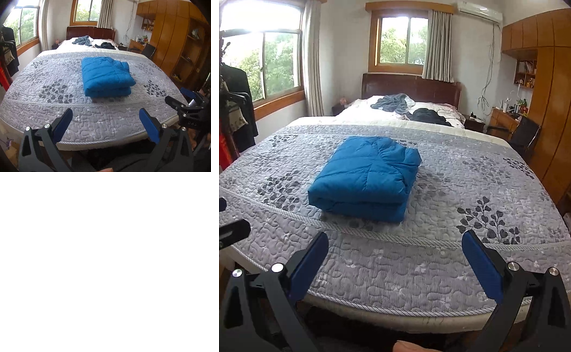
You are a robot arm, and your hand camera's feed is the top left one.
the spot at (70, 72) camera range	0.5 m
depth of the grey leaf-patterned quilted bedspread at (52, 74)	0.4 m
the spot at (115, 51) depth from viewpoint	0.9 m
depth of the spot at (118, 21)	2.3 m
